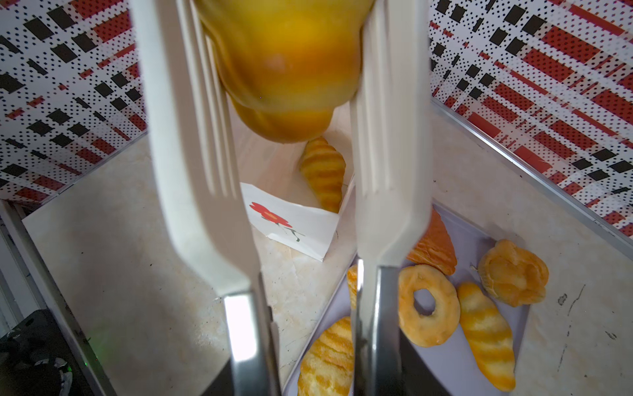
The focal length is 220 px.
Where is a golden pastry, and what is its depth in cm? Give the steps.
Position in the image: (513, 273)
Edges: (500, 300), (527, 250)
Size in pixels = √((527 - 500)² + (300 - 250)²) = 57 px
Physical size ≈ 8.3 cm
Distance = focal length · physical size / size in pixels = 220 · 8.3 / 57 = 32.0 cm
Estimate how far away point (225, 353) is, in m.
0.323
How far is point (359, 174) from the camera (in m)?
0.068
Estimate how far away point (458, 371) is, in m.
0.319
